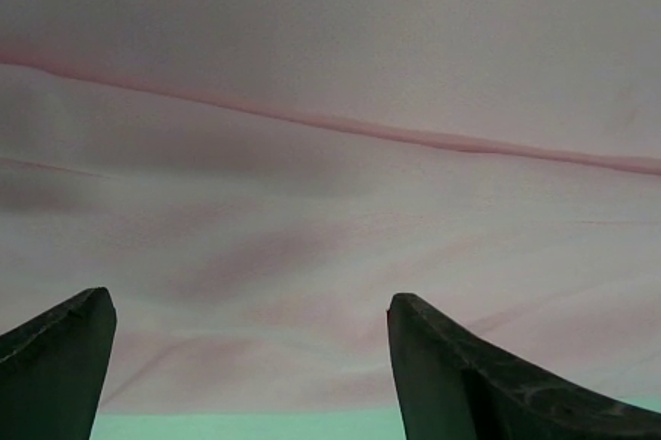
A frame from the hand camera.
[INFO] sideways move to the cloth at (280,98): 0.008 m right.
